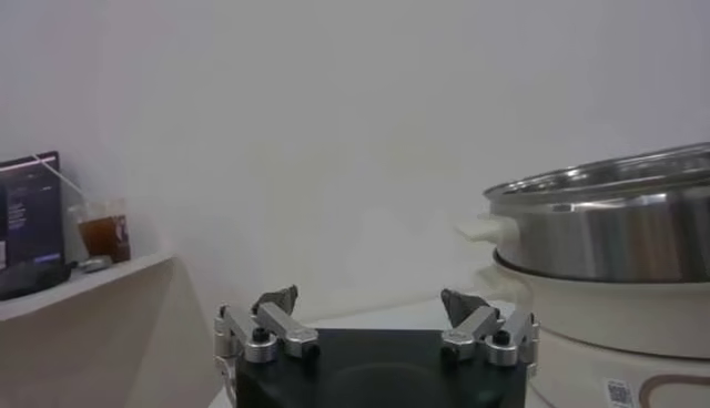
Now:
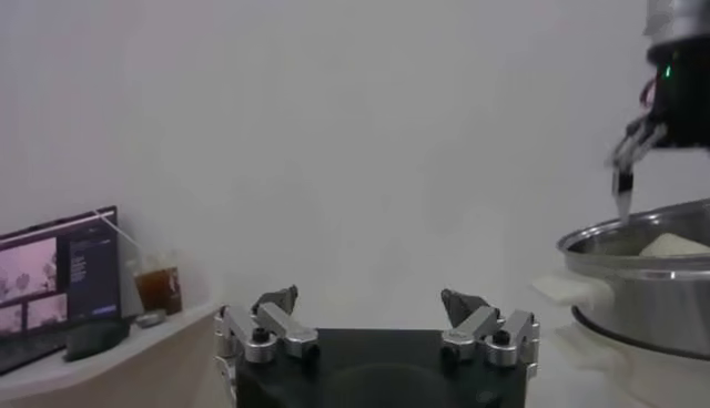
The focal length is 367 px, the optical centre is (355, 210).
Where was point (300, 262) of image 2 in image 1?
[252, 214]
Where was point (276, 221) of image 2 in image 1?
[229, 172]
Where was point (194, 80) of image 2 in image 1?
[142, 19]
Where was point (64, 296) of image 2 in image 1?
[3, 244]
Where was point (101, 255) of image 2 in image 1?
[42, 202]
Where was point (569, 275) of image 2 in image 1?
[488, 217]
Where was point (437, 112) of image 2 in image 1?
[394, 67]
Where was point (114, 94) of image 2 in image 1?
[52, 29]
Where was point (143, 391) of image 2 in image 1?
[92, 340]
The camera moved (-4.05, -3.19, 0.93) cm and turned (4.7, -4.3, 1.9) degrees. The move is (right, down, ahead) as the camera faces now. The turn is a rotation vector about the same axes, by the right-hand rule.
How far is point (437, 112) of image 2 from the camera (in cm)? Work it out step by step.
In image 1: (394, 67)
Lens distortion: small
Corrected for the turn = (394, 67) rotated by (-4.7, 4.3, -1.9) degrees = (416, 98)
Parallax in x = 416 - 437 = -21 px
Pixels from centre = 416 - 355 = 61 px
Depth = (focal length * move right - pixels from centre * move ahead) / parallax = (367 * (-4.05) - 61 * 0.93) / (-21) = (-1486.35 - 56.73) / (-21) = -1543.08 / (-21) = 73.5 cm
